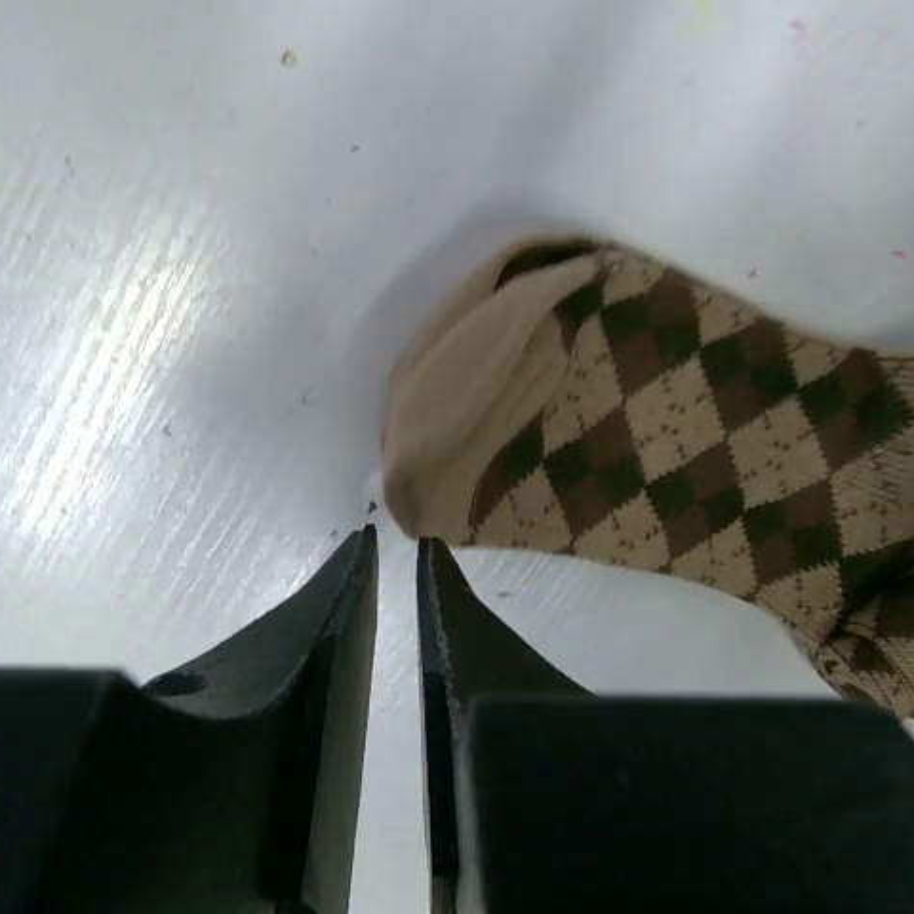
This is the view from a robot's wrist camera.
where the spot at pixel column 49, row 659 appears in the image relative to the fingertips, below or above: below
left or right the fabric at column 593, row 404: right
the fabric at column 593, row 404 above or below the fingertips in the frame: above
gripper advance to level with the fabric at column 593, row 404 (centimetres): 5.1
